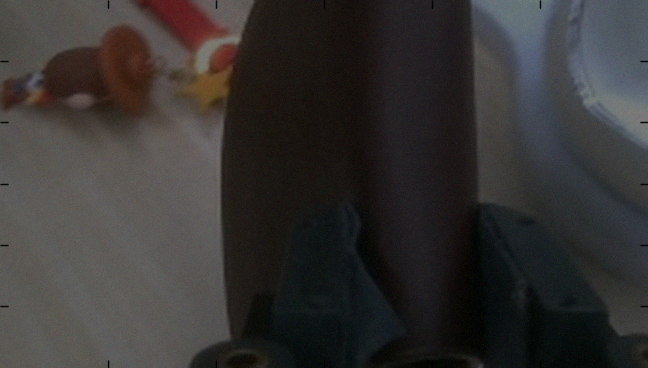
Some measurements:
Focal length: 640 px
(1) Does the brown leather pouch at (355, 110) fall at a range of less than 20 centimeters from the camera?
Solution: Yes
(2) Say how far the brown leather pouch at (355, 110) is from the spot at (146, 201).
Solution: Best guess: 18.8 centimeters.
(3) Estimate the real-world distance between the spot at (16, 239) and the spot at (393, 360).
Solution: I'd say 22.3 centimeters.
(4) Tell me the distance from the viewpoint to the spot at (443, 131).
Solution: I'd say 10.0 centimeters.
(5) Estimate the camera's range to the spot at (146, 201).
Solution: Roughly 27.2 centimeters.
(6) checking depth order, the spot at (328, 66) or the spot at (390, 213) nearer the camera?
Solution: The spot at (390, 213), by the look of it.
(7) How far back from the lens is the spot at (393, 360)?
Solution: Maybe 8.6 centimeters.
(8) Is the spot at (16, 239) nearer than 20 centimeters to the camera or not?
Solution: No
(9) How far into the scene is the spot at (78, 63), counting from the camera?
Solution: 27.9 centimeters.
